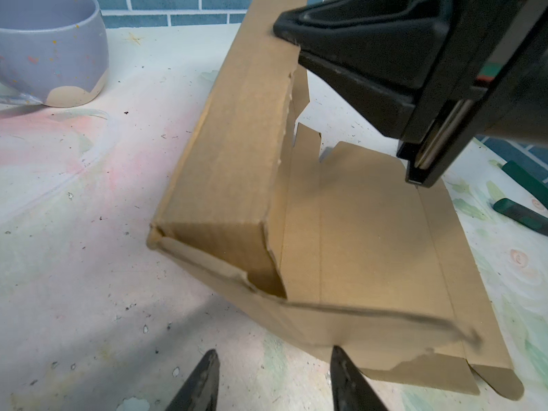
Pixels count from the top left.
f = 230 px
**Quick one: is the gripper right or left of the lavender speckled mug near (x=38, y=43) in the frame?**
Right.

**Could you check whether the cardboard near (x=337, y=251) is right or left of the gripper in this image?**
Right.

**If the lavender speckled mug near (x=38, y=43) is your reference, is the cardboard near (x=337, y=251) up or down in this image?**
Down.

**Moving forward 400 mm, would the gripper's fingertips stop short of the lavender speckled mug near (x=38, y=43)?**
No.

